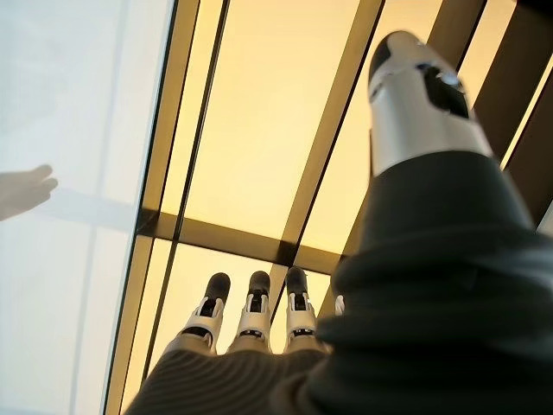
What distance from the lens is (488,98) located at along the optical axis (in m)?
0.518

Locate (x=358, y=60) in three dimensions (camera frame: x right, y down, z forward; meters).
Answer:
(0.139, -0.253, 0.443)

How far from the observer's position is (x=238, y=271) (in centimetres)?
50.8

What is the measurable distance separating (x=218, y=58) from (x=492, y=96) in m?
0.524

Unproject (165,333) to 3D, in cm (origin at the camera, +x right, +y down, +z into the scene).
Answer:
(-22.1, 24.4, 53.9)

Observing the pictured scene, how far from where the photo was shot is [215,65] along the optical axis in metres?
0.434

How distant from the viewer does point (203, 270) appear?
0.502 meters

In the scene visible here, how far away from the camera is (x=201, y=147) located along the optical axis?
47.0 centimetres

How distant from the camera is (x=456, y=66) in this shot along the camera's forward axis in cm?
49.0

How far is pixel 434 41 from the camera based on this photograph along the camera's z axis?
471mm

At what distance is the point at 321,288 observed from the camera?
56.4 centimetres

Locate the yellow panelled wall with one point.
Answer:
(260, 130)
